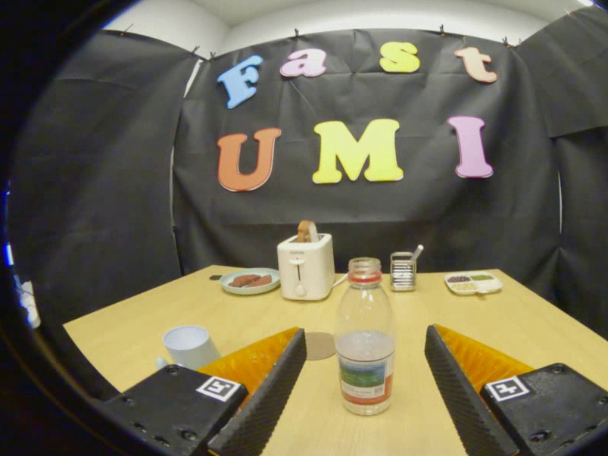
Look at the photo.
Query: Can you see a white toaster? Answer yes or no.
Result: Yes
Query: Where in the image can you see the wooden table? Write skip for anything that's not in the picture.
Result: <540, 323>
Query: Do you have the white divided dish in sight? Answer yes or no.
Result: Yes
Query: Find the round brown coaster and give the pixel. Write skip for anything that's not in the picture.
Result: <319, 346>
